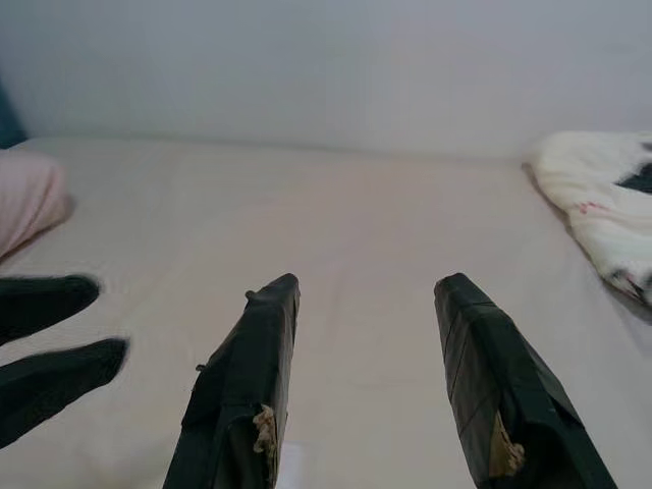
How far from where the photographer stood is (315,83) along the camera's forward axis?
0.874m

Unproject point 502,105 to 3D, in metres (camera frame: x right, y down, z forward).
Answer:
(0.360, -0.273, 0.847)

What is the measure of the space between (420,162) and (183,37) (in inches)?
22.14

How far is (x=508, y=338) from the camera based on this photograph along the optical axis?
0.244 feet

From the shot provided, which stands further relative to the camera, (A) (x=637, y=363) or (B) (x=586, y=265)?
(B) (x=586, y=265)

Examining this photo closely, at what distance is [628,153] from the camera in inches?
30.27

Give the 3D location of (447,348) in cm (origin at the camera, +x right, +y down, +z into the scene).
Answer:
(2.6, 2.4, 9.0)

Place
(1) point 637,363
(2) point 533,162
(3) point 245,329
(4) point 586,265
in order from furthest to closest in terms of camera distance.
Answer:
(2) point 533,162, (4) point 586,265, (1) point 637,363, (3) point 245,329

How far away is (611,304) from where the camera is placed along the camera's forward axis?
55.4 cm

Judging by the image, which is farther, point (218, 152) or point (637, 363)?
point (218, 152)

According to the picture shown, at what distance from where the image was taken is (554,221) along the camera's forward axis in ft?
2.346

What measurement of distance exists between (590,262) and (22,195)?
2.902 feet

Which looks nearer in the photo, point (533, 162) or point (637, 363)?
point (637, 363)

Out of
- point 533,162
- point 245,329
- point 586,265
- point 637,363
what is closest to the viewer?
point 245,329

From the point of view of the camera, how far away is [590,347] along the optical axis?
1.627 ft

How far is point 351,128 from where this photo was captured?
0.918 metres

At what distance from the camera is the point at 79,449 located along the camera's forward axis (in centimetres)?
41.1

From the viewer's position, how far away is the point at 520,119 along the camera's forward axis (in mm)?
858

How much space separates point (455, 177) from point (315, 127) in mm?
325

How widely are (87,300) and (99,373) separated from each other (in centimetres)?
4.6

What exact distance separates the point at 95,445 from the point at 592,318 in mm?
597

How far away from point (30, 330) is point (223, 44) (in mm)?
794

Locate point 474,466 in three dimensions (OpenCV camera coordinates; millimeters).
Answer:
(27, 42, 77)
